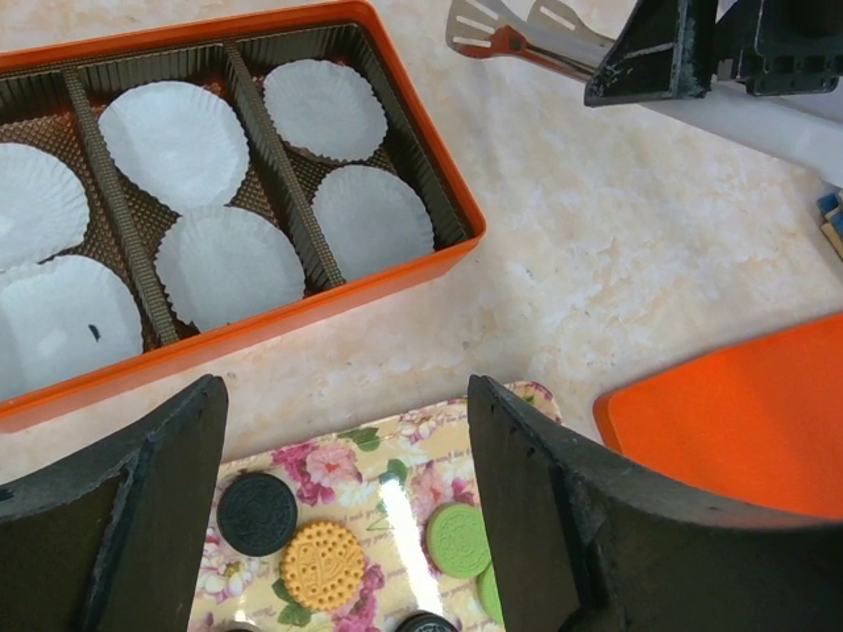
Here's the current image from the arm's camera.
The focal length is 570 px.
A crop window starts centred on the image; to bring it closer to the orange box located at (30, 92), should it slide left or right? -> Left
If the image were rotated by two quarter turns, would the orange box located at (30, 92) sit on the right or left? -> Right
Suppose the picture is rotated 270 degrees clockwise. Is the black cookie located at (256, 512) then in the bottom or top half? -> Bottom
